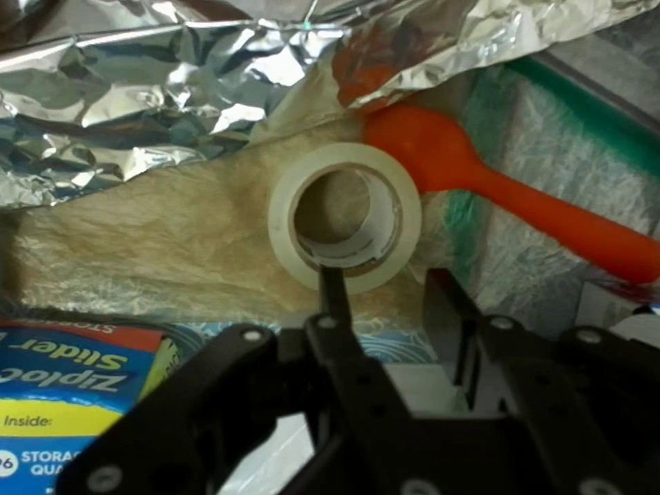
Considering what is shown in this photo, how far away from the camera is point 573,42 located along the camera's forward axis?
0.23 metres

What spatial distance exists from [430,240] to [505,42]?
0.09 m

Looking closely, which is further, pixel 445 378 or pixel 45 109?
pixel 445 378

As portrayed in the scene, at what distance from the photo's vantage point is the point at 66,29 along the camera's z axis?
0.654 feet

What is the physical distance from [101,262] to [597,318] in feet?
0.76

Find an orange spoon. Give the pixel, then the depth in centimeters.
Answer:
[535,205], 24.5 centimeters

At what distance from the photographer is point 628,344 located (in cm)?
12.4

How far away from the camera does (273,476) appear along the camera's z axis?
0.25m

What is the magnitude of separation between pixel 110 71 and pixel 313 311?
137 mm

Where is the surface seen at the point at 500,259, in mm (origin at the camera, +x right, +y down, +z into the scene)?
(82, 6, 253)

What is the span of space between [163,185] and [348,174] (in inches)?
3.33

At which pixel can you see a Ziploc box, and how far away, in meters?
[6,406], 0.169 meters

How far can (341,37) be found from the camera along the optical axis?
19.1 cm

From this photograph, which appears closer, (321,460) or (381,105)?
(321,460)

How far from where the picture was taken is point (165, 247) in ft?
0.76

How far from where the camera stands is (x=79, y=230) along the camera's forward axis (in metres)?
0.23

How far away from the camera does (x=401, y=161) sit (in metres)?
0.23

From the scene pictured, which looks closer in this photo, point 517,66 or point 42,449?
point 42,449

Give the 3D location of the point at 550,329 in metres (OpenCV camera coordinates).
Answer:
(0.110, 0.041, 0.263)
